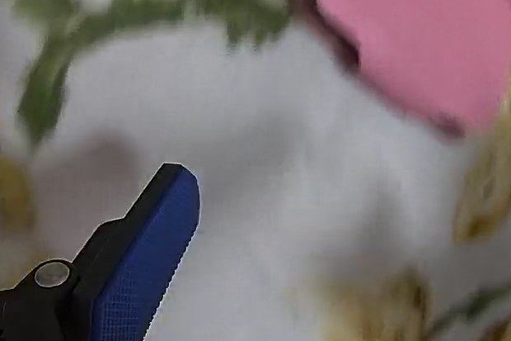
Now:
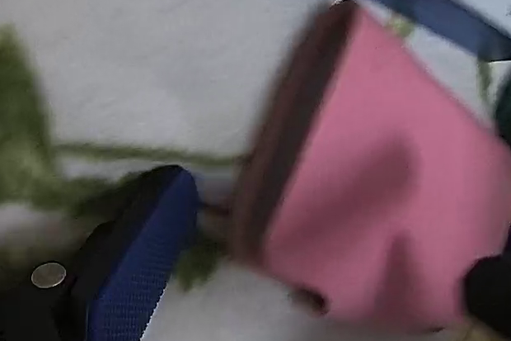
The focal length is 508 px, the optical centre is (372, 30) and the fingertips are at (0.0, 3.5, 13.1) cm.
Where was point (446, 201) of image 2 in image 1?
[457, 15]
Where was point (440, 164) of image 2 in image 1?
out of view
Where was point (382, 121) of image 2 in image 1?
out of view
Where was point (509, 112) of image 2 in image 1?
out of view
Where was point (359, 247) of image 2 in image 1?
[387, 28]
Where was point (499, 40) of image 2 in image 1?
out of view
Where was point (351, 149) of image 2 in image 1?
out of view
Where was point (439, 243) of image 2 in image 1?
[452, 47]
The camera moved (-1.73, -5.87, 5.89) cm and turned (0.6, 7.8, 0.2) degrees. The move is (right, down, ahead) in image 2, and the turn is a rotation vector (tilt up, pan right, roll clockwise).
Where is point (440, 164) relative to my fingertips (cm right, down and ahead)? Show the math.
Match in image 1: out of view, so can't triangulate
Estimated depth: about 15.0 cm
Right of the camera: about 2.1 cm
Down from the camera: about 4.1 cm
Offset = (right, down, depth) - fingertips = (2.1, 4.1, 15.0) - (0.0, 3.5, 13.1) = (2.1, 0.6, 1.9) cm
Between the fingers? no
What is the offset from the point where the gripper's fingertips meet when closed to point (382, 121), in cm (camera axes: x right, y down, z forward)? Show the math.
Match in image 1: out of view, so can't triangulate
Estimated depth: about 13.4 cm
Right of the camera = (x - centre x) * depth / focal length = (382 - 372) * 13.4 / 508 = 0.3 cm
Down from the camera = (y - centre y) * depth / focal length = (121 - 30) * 13.4 / 508 = 2.4 cm
Offset = (right, down, depth) - fingertips = (0.3, 2.4, 13.4) - (0.0, 3.5, 13.1) = (0.3, -1.1, 0.3) cm
Between the fingers? maybe
